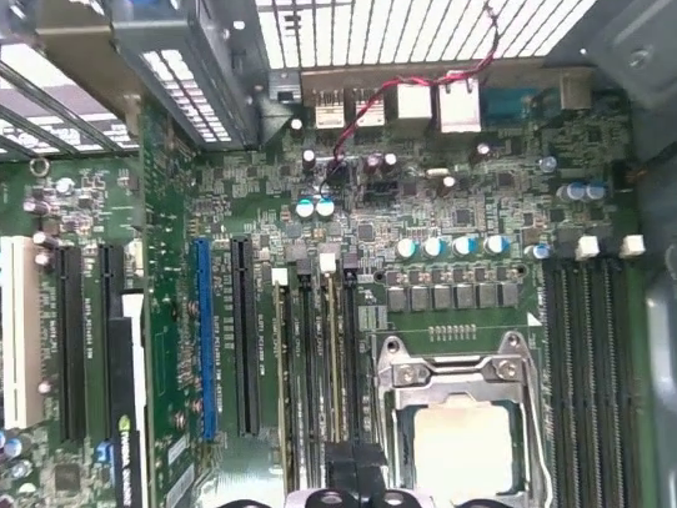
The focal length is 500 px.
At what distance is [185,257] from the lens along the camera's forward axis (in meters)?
0.202

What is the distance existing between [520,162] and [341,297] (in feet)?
0.348

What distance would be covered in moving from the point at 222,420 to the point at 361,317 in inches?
3.16

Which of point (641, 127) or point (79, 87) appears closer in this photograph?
point (79, 87)

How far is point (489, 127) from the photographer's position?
0.785 ft

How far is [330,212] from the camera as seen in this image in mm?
225

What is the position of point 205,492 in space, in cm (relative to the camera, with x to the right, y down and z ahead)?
(-5.9, 10.7, 21.4)

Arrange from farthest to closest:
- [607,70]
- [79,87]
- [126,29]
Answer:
[607,70], [79,87], [126,29]

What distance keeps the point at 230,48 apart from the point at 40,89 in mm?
65

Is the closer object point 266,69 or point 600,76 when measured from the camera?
point 266,69

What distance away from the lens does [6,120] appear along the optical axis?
0.185 metres

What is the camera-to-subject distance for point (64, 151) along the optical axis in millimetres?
226

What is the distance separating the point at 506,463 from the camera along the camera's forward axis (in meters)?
0.219

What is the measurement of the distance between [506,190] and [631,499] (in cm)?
15.3

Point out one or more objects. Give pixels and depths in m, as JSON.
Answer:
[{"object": "vent grille", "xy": [425, 13], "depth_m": 0.167}]

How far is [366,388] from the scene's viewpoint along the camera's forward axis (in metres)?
0.226

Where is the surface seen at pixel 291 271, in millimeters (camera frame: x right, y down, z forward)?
(-22, 8, 230)

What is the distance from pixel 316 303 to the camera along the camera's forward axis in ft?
0.747
